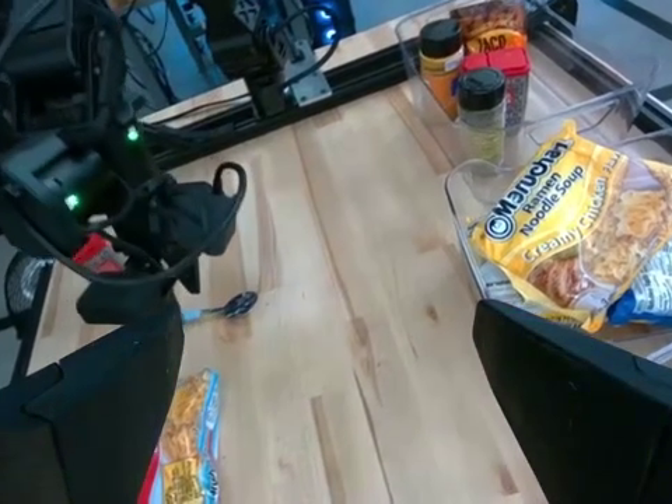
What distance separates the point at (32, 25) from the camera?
About 291mm from the camera.
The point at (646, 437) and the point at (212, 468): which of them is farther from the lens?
the point at (212, 468)
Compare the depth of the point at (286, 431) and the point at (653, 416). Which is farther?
The point at (286, 431) sits farther back.
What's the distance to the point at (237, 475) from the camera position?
I'd say 373mm.
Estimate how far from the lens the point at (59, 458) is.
57mm from the camera.
